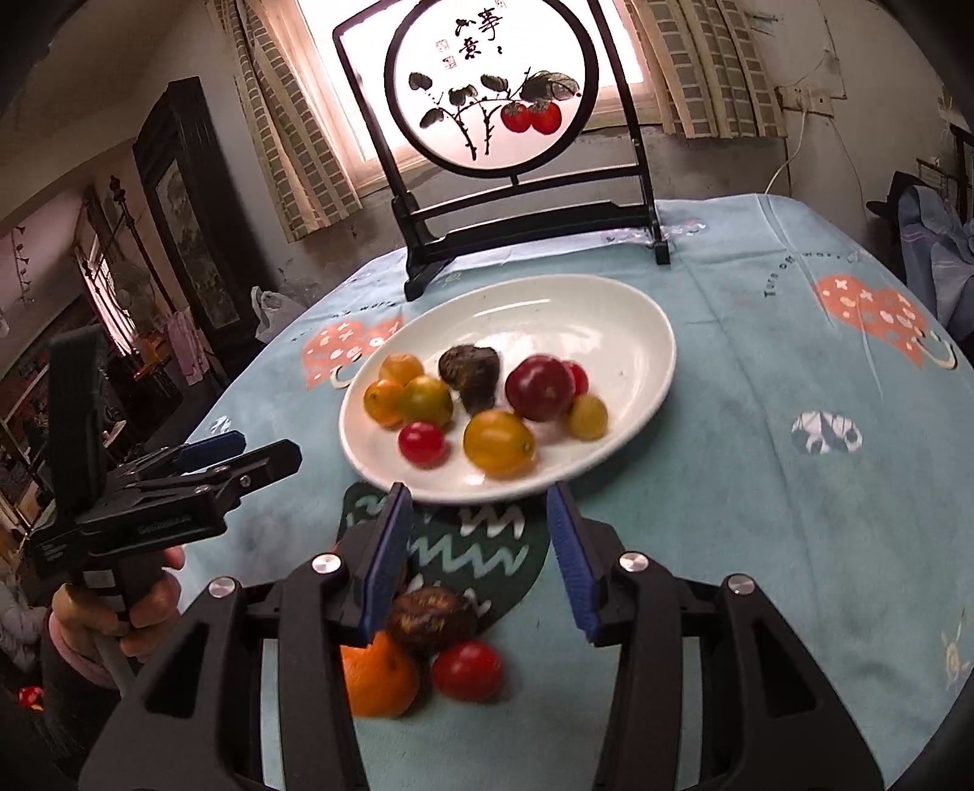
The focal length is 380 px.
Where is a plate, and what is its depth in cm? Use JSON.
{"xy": [600, 322], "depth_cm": 30.3}
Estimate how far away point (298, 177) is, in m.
1.001
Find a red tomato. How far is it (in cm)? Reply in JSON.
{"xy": [468, 674], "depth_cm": 12.2}
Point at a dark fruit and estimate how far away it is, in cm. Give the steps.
Location: (539, 388)
Edge pixels: (517, 413), (565, 365)
Span in the image = sqrt((565 - 517)^2 + (413 - 365)^2) = 68 px
Actual span: about 3.7 cm
Depth = focal length * actual span / span in the image = 380 * 3.7 / 68 = 20.7 cm
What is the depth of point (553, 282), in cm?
34.7
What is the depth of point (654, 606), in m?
0.061
